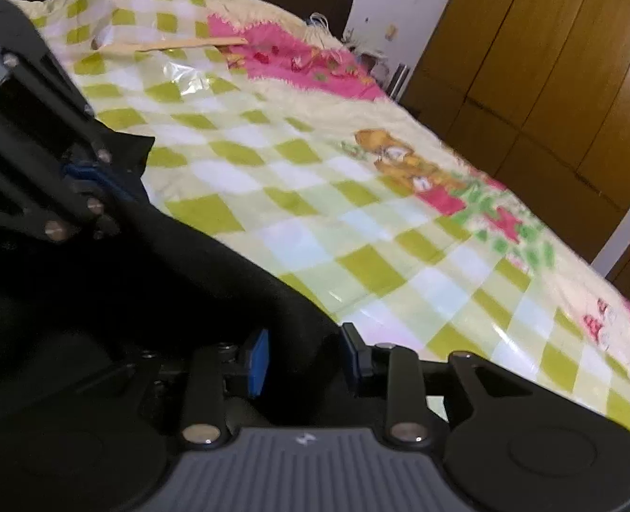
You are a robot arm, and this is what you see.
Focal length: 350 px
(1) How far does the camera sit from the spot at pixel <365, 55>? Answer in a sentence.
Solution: The photo places the spot at pixel <365, 55> at a depth of 1.49 metres.
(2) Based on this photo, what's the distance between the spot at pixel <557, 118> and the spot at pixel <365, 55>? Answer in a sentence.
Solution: Measured in 3D, the distance from the spot at pixel <557, 118> to the spot at pixel <365, 55> is 1.22 metres.
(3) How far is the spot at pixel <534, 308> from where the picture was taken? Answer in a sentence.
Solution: Measured from the camera, the spot at pixel <534, 308> is 0.37 metres away.
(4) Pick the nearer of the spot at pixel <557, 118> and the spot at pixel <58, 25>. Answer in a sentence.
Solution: Of the spot at pixel <557, 118> and the spot at pixel <58, 25>, the shallower in depth is the spot at pixel <58, 25>.
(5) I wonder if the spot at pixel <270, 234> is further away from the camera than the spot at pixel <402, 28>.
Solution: No.
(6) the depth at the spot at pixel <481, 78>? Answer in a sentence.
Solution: The spot at pixel <481, 78> is at a depth of 1.89 metres.
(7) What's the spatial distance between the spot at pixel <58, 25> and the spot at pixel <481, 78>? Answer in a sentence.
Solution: As the crow flies, the spot at pixel <58, 25> to the spot at pixel <481, 78> is 2.22 metres.
